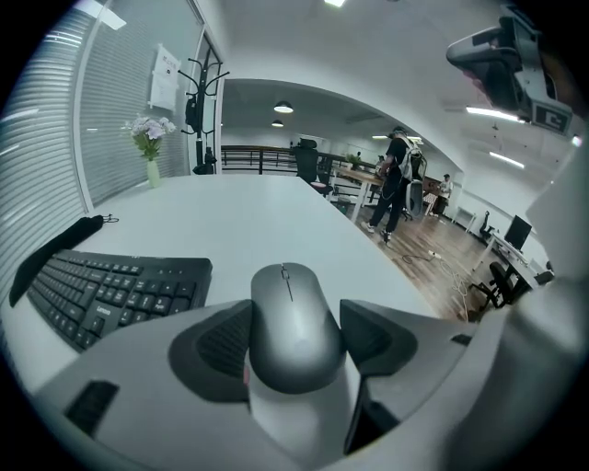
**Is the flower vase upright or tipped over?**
The vase is standing upright.

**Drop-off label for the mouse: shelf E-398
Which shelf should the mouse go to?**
The mouse should go to shelf E-398.

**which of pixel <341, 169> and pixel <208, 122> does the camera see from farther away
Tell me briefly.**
I'd go with pixel <341, 169>.

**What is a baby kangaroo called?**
A joey

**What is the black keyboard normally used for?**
Typing on a computer

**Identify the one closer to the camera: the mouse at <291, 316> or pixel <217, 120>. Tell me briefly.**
The mouse at <291, 316>, by the look of it.

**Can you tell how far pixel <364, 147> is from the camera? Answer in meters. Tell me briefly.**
Its depth is about 4.84 meters.

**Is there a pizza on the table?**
No, there is no pizza on the table.

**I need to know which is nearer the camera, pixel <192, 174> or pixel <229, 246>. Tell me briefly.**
It looks like pixel <229, 246> is nearer.

